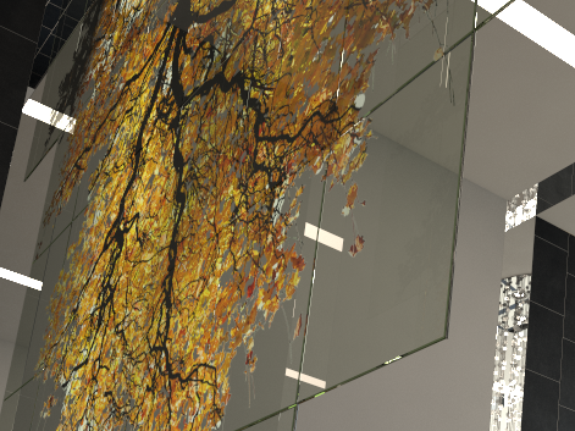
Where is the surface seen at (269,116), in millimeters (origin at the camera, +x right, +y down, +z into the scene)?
(-38, -217, 2608)

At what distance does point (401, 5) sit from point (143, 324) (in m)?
1.16

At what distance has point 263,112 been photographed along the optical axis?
2650 mm

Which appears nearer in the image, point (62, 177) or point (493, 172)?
point (62, 177)

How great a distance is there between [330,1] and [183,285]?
75 cm

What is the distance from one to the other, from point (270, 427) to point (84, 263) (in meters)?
1.72

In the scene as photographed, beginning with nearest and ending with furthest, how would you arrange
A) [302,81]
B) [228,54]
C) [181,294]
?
[302,81] < [181,294] < [228,54]

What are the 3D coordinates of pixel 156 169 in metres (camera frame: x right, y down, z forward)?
(-0.37, -0.12, 3.25)

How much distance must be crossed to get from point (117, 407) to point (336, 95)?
42.6 inches

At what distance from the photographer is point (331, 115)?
7.55 ft

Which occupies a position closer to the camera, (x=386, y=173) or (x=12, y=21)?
(x=386, y=173)

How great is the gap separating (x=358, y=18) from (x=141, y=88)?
1475mm

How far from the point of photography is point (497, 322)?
25.3ft

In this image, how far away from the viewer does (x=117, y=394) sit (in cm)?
290

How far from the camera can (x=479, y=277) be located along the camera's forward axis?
25.5 feet

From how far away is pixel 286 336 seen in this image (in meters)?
2.12

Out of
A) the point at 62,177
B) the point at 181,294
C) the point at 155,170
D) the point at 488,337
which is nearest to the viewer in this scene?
the point at 181,294

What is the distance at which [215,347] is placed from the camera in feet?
7.92

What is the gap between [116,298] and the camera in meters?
3.19

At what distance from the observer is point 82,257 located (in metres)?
3.67

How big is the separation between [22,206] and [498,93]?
308 centimetres

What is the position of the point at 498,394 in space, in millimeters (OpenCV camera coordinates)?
(1509, 1248, 7462)

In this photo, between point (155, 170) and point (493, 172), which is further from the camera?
point (493, 172)
